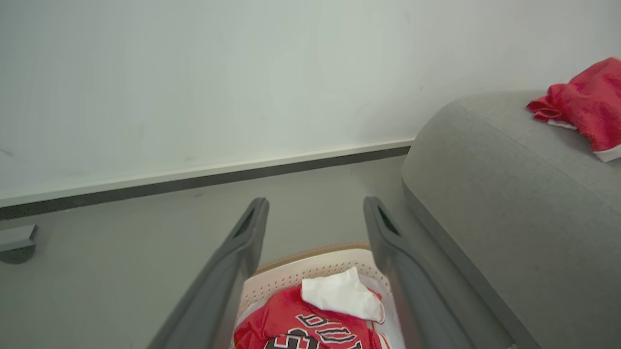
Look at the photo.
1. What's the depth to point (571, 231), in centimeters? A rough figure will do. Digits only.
31
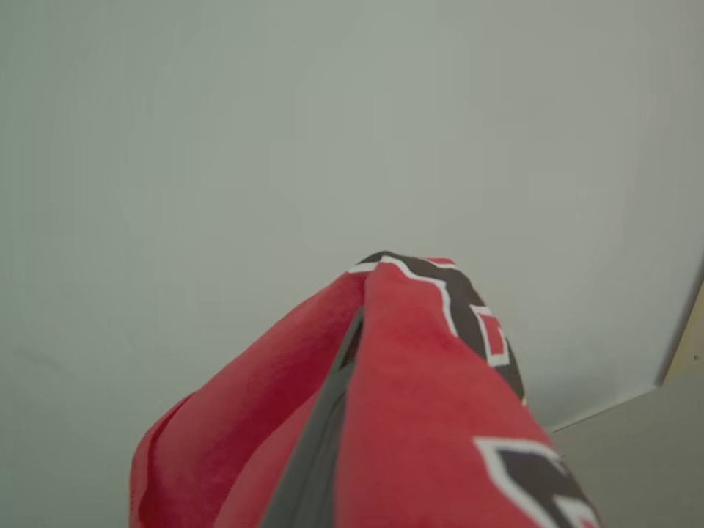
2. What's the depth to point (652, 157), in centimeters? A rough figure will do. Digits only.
54
